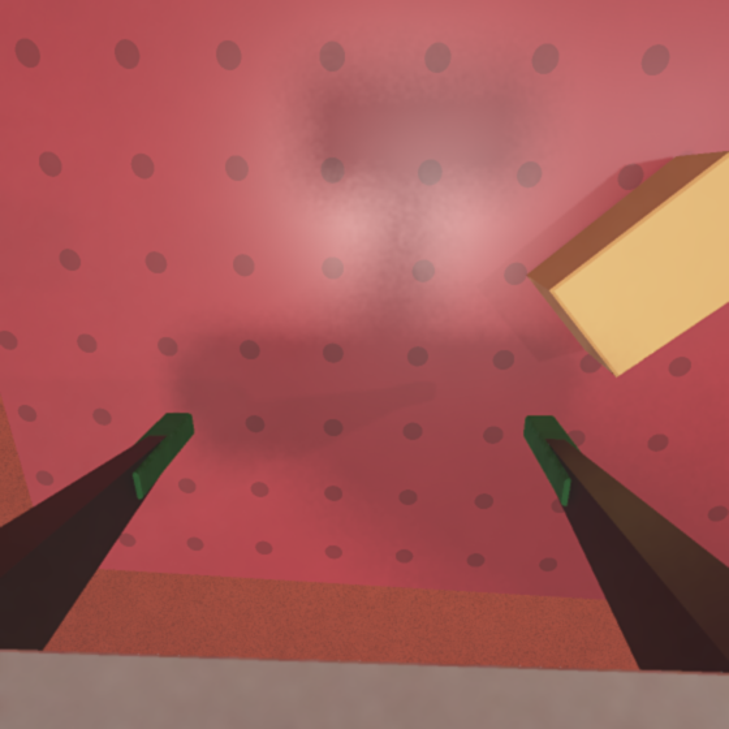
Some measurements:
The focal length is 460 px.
pre-approach gripper alignment for the block near (x=646, y=263)	Right 9.2 centimetres / up 5.0 centimetres
forward distance from fingertips along the gripper's axis to the block near (x=646, y=263)	1.8 centimetres
forward distance from fingertips along the gripper's axis to the point at (x=305, y=547)	5.3 centimetres
lateral gap from the fingertips to the point at (x=527, y=11)	Right 5.4 centimetres
Image-frame vertical shift to point the fingers at the point at (x=305, y=547)	Down
